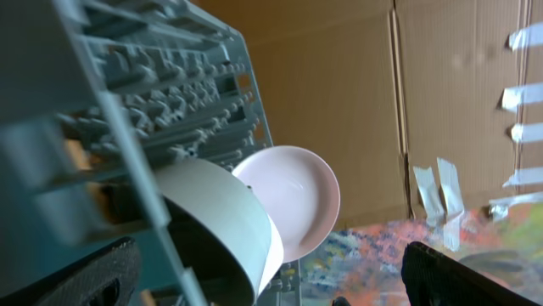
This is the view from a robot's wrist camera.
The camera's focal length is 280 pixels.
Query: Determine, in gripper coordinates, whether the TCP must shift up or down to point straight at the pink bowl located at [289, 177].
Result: Down.
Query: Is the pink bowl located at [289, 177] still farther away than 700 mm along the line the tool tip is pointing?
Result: No.
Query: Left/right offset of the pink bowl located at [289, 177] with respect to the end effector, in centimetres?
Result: Right 2.6 cm.
